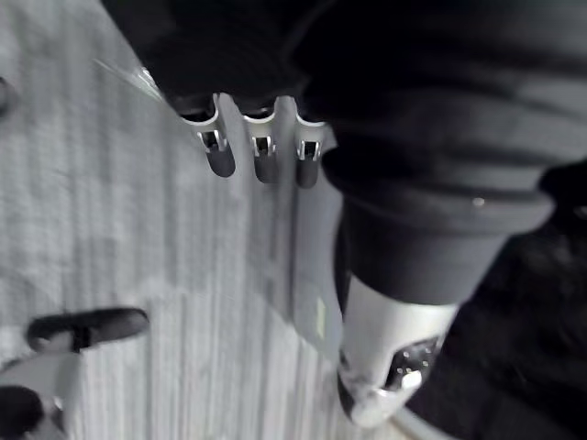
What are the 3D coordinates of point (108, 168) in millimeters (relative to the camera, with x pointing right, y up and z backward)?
(-349, 113, -504)

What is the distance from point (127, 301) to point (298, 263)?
0.411m

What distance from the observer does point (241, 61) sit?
0.061m

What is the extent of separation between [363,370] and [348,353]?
0.014 m

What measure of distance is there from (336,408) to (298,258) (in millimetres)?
593

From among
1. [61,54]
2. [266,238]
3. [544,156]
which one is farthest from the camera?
[266,238]

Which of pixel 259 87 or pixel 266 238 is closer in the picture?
pixel 259 87

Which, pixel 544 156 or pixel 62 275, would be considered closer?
pixel 544 156

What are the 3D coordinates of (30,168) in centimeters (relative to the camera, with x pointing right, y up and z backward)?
(-44.1, 10.1, -44.9)

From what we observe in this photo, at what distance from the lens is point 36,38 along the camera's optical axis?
0.422 metres

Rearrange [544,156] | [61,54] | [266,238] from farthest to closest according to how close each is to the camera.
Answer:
[266,238] > [61,54] > [544,156]

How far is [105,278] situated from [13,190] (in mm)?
201

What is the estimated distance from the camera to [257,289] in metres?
0.724

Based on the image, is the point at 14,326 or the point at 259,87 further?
the point at 14,326

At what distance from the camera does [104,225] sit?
0.518m

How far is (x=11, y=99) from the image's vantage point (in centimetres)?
42.0

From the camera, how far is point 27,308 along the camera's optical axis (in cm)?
47.7

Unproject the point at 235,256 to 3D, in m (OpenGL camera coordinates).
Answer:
(-0.160, -0.064, -0.673)

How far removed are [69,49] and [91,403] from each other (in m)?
0.655

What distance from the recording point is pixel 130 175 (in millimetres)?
525

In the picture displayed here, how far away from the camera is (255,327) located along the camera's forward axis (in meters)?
0.742

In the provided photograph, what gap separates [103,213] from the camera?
1.683ft
